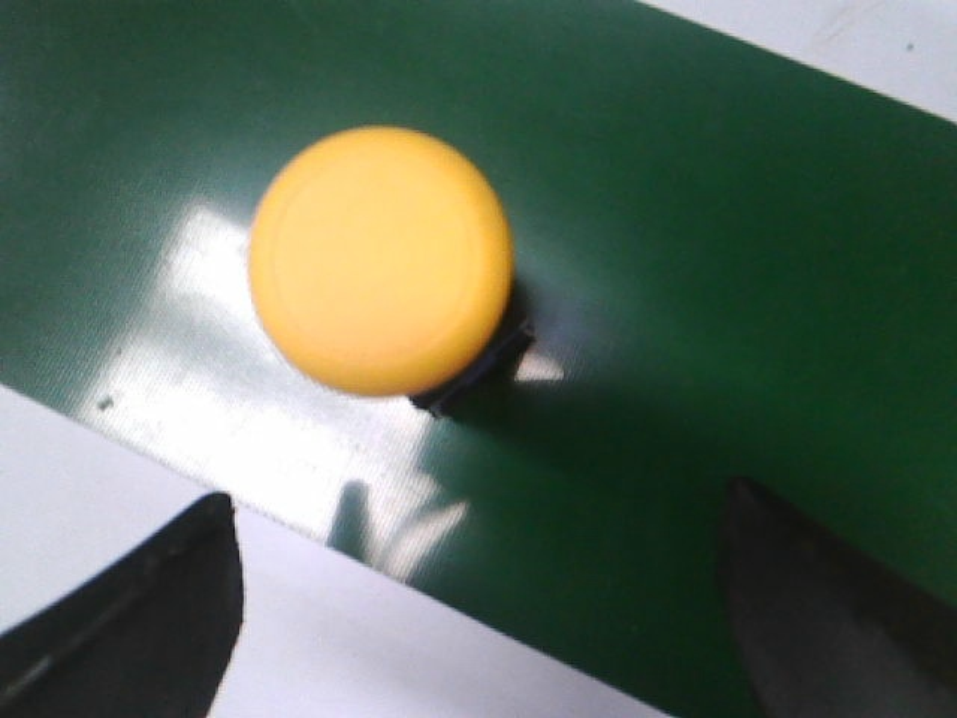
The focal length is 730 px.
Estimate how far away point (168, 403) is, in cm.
17.2
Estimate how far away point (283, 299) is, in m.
0.09
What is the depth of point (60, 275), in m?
0.18
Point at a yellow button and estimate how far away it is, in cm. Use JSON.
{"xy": [380, 250], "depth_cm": 9.0}
